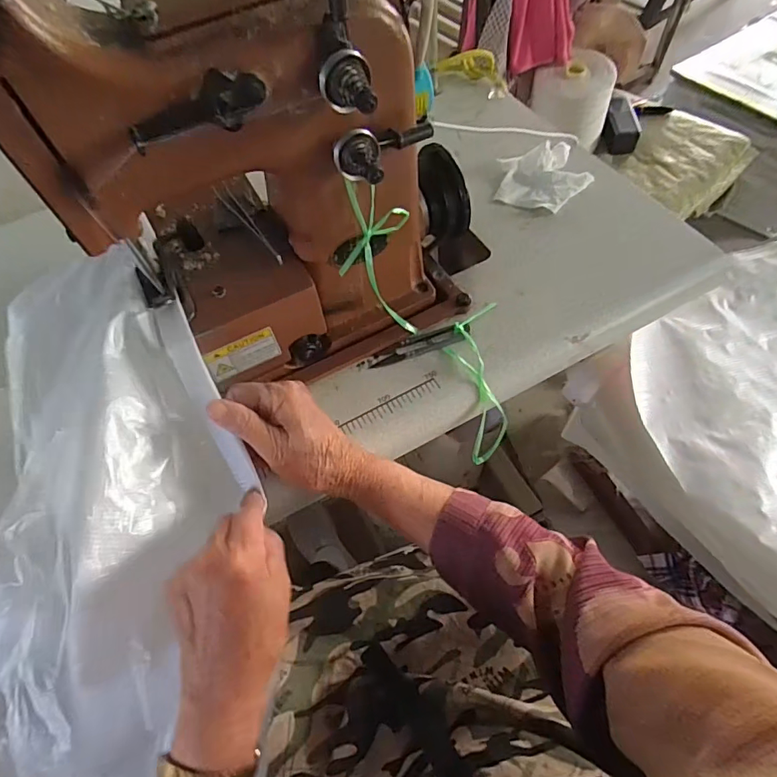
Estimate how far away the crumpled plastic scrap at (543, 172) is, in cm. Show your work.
Endpoints: (501, 180), (594, 179)
Physical size ≈ 10.9 cm
Size in pixels = √((594 − 501)² + (180 − 179)²) = 93 px
Focal length ≈ 480 px
Distance = focal length × physical size / size in pixels = 480 × 10.9 / 93 = 56.3 cm
